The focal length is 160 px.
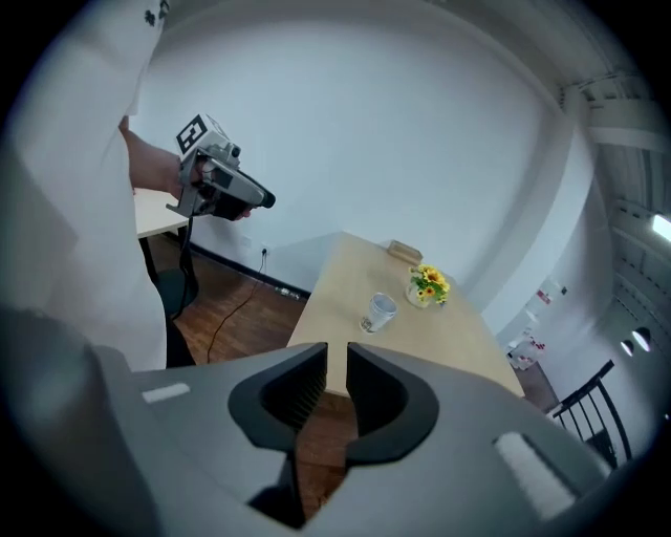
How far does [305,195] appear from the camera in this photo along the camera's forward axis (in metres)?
1.038

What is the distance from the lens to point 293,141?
2.835ft

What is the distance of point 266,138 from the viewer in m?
0.871

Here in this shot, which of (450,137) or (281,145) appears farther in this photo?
(281,145)

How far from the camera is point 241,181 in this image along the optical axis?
0.589 feet

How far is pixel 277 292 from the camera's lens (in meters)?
1.439

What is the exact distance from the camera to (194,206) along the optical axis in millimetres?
207

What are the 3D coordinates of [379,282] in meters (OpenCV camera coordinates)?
(0.184, 0.070, 0.684)

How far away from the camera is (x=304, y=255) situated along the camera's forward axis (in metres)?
1.270

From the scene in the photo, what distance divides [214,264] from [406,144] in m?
1.971

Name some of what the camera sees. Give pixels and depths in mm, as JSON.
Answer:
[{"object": "cup", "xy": [380, 312], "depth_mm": 378}]

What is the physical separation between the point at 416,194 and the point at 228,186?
3.447 feet

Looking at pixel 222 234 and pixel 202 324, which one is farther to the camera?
pixel 222 234

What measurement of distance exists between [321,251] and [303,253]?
0.505 feet

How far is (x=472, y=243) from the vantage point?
3.188ft

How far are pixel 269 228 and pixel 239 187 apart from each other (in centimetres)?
111.9

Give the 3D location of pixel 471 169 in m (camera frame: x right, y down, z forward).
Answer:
(0.866, -0.631, 0.743)

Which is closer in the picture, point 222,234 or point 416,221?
point 416,221
